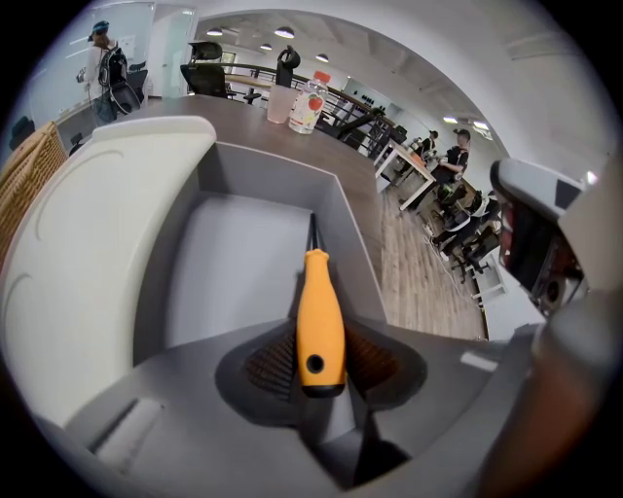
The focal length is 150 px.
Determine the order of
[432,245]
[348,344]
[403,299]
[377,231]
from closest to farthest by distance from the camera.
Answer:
[348,344], [377,231], [403,299], [432,245]

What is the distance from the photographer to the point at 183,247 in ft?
0.305

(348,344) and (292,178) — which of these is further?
(292,178)

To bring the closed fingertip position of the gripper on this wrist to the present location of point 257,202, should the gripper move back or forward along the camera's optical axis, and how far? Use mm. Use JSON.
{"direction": "forward", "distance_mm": 36}

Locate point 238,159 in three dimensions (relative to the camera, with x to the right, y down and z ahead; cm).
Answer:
(-6.6, -7.8, 10.8)

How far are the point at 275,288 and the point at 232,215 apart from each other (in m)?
0.080

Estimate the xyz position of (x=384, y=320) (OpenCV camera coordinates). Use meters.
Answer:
(0.050, 0.052, 0.092)

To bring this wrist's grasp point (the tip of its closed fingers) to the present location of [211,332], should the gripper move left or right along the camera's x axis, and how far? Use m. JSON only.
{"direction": "left", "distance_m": 0.076}

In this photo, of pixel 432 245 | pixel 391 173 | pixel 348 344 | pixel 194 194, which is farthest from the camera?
pixel 391 173

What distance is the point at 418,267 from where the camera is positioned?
5.258 feet

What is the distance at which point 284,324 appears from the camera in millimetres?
87

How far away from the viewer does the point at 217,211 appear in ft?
0.398

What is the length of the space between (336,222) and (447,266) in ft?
9.833

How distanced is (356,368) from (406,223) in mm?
2504

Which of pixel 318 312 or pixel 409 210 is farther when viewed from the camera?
pixel 409 210

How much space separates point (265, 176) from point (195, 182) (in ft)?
0.220

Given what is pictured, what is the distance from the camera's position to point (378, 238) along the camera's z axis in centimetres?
21.0

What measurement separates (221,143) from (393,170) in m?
4.361

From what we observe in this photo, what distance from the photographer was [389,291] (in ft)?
4.013

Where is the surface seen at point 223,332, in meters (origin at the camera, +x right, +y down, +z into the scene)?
(-0.061, 0.057, 0.081)

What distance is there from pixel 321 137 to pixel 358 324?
473 millimetres

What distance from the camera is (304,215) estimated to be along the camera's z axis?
165 mm

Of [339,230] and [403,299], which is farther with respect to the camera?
[403,299]

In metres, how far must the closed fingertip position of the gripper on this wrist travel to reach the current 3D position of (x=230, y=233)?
0.105

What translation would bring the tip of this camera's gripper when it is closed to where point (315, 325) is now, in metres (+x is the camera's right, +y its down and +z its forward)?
(-0.007, -0.007, -0.029)

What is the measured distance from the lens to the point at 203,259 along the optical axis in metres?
0.098

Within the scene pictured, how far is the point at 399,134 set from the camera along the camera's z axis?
2.618 meters
